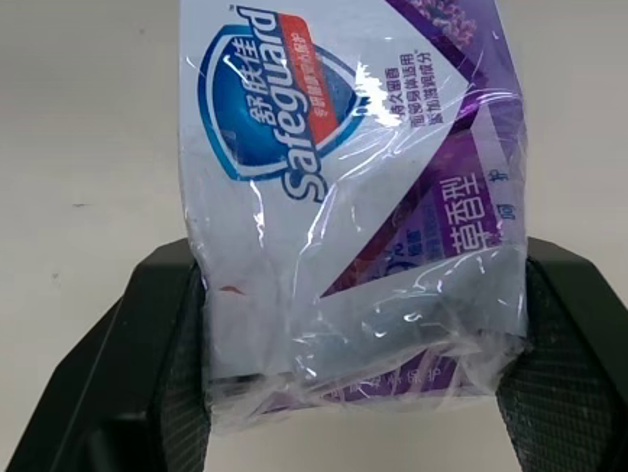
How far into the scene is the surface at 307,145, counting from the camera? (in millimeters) 80 mm.
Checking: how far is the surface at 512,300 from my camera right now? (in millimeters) 77 mm.
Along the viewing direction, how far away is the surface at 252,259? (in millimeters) 77 mm.
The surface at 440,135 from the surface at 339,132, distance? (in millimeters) 15 mm.
